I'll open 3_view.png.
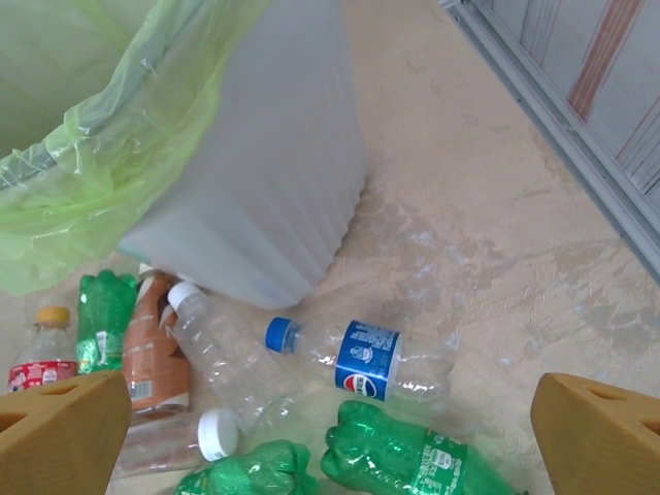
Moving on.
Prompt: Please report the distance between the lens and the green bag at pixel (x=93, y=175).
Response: around 12.4 cm

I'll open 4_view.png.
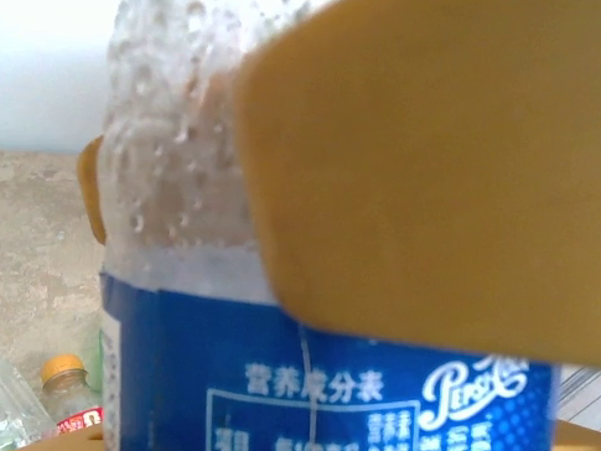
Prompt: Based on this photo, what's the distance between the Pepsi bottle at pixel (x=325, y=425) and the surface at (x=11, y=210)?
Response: around 56.9 cm

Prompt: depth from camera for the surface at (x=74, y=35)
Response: around 57.4 cm

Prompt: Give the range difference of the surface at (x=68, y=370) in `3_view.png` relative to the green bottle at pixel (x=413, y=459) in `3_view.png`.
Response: around 12.3 cm

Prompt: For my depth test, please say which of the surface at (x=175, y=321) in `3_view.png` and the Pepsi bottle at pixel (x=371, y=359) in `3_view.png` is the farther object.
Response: the surface at (x=175, y=321) in `3_view.png`

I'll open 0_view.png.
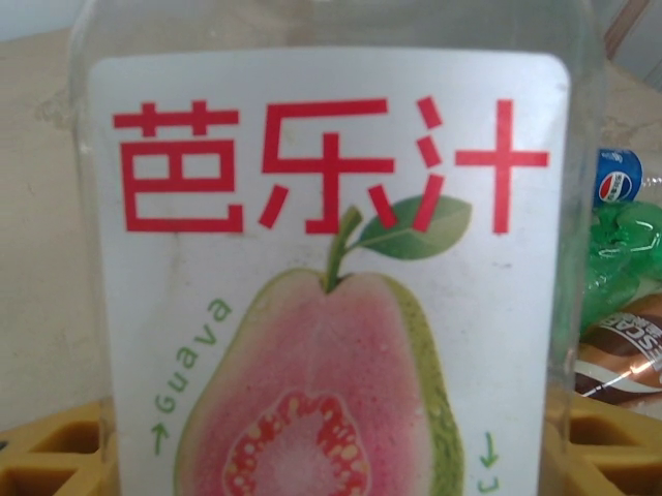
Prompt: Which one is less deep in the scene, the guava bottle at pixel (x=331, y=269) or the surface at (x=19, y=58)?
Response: the guava bottle at pixel (x=331, y=269)

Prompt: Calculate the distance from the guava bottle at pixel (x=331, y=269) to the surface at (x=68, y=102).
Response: around 47.2 cm

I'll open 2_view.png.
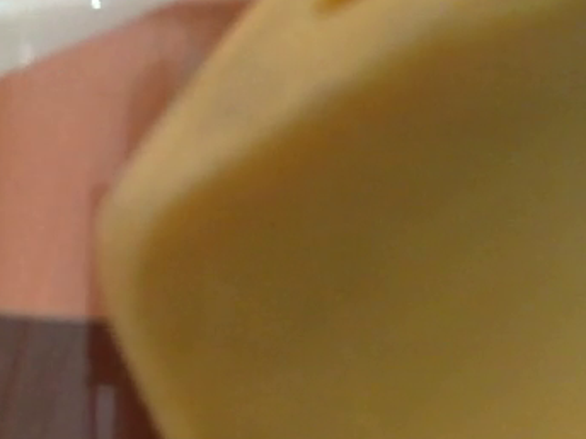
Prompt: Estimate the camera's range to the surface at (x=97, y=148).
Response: around 4.6 cm

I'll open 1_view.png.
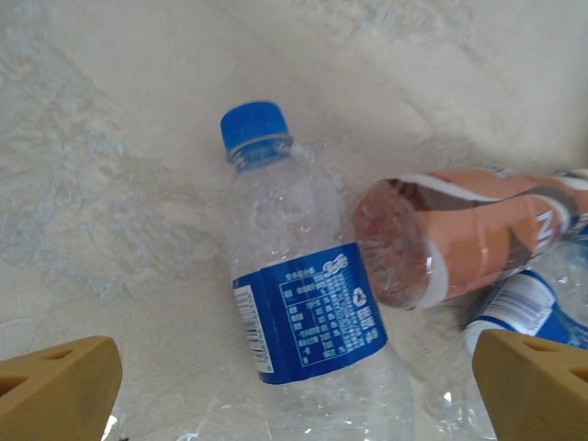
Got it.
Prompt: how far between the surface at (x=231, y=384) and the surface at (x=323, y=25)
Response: around 20.6 cm

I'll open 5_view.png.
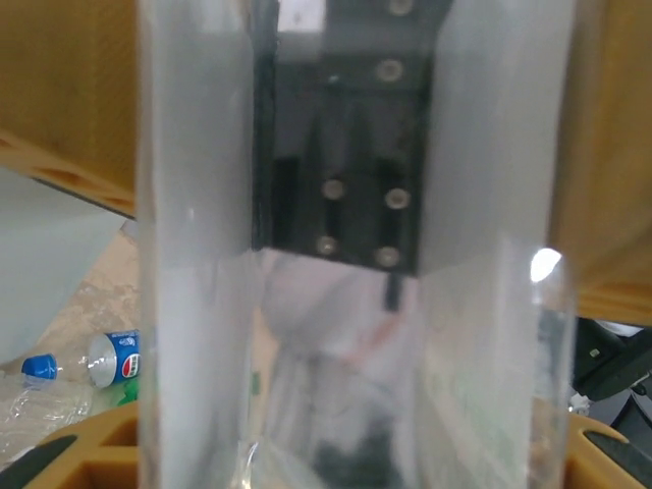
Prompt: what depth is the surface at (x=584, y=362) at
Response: around 36.5 cm

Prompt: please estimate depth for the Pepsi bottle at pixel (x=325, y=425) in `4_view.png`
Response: around 4.5 cm

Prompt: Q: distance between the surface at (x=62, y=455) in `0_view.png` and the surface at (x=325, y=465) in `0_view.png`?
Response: around 4.0 cm

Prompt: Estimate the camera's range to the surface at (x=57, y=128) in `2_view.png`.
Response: around 4.5 cm

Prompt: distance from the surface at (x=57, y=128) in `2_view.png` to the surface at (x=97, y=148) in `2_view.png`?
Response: around 0.3 cm

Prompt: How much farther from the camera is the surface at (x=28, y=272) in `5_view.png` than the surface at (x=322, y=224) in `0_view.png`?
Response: 24.8 cm

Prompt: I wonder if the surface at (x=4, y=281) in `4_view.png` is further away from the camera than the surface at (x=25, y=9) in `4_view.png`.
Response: no

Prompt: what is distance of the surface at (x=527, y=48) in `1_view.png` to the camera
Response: around 25.0 cm

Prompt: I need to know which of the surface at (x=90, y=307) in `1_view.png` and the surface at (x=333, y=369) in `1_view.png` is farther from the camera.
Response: the surface at (x=90, y=307) in `1_view.png`

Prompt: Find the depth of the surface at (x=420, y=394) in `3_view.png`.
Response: around 30.7 cm

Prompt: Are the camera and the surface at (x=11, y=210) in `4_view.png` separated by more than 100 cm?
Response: no

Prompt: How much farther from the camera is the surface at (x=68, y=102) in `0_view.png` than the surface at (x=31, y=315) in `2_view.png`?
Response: 37.0 cm

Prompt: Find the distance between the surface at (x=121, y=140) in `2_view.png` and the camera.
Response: around 4.6 cm

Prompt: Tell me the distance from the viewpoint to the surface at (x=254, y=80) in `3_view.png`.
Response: around 17.8 cm

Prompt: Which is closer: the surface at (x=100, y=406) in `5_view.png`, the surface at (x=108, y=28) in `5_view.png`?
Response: the surface at (x=108, y=28) in `5_view.png`

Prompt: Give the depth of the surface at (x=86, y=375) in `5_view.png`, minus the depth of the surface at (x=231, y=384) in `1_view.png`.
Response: 23.8 cm

